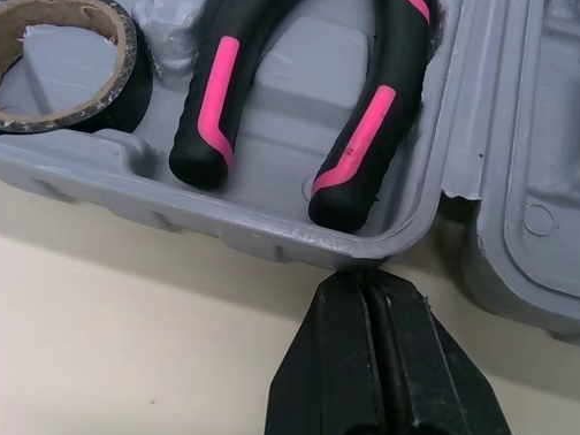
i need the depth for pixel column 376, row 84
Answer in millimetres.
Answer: 100 millimetres
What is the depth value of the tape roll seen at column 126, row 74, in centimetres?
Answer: 10.2 centimetres
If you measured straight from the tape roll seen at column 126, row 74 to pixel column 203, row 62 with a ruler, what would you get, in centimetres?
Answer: 1.7 centimetres
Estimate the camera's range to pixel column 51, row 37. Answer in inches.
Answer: 4.3 inches
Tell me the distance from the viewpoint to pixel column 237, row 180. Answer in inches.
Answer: 4.1 inches
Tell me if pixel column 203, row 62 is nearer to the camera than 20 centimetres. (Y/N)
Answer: Y
